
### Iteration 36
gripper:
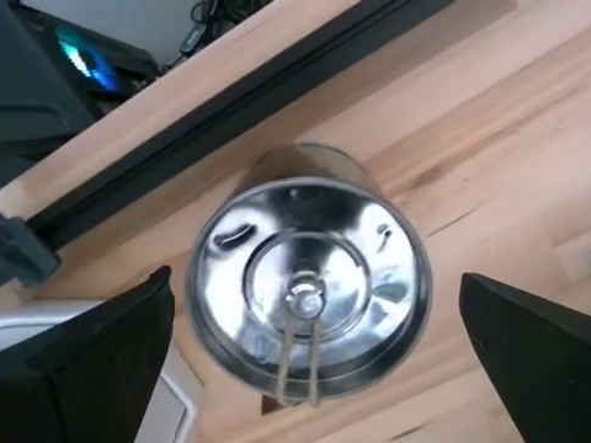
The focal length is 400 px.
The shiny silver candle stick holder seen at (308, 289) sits 116 millimeters from the camera.
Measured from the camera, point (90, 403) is 66 millimeters away.

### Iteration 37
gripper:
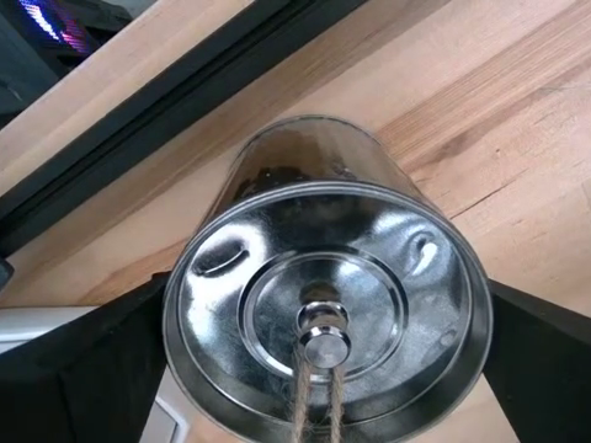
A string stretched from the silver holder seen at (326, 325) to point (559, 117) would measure 139 millimeters.
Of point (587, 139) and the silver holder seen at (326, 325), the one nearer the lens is the silver holder seen at (326, 325).
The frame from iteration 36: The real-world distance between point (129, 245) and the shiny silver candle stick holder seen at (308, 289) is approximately 134 millimeters.
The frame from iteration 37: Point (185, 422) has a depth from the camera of 189 millimeters.
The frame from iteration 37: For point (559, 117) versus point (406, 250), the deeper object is point (559, 117).
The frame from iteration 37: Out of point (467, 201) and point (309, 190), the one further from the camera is point (467, 201).
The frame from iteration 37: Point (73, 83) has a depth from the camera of 153 millimeters.
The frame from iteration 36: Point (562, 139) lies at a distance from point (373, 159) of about 90 millimeters.
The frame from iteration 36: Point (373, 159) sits 197 millimeters from the camera.
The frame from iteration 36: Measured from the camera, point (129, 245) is 212 millimeters away.
